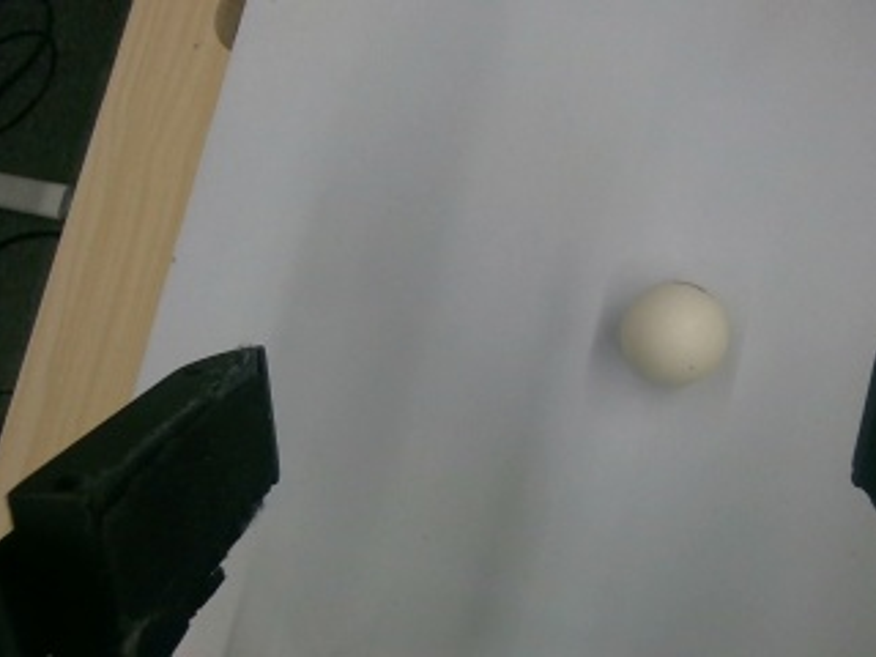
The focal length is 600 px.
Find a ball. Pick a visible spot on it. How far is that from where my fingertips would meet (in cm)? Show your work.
Where the fingertips would meet: at (565, 362), depth ≈ 11.2 cm
Ball: at (672, 332), depth ≈ 20.7 cm
Ahead = object depth − fingertip depth = 20.7 − 11.2 = 9.5 cm
Right of the fingertips ≈ 4.6 cm
Down from the fingertips ≈ -0.5 cm
Total distance = √(ahead² + right² + down²) = √(9.5² + 4.6² + (-0.5)²) = 10.6 cm
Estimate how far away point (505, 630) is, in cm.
24.2
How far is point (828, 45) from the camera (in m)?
0.248
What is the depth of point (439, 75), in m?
0.282
